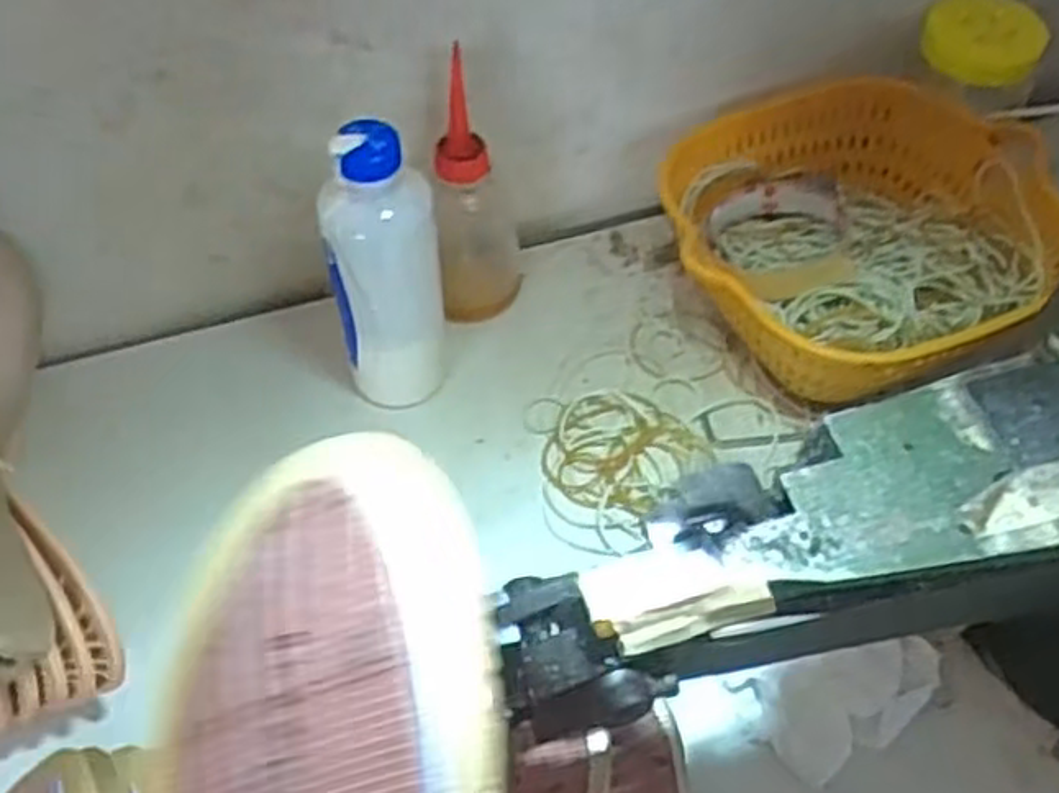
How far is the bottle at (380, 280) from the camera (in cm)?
54.0
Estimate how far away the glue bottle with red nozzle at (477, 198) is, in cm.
59.4
